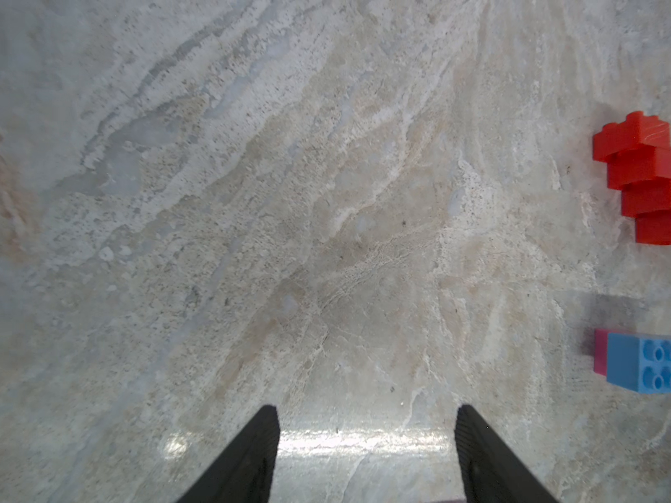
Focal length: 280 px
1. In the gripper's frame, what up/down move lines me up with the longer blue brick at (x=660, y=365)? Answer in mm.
50 millimeters down
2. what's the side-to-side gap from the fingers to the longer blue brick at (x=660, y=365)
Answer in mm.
184 millimeters right
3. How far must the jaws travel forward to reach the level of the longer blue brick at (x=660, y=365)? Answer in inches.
Roughly 2.6 inches
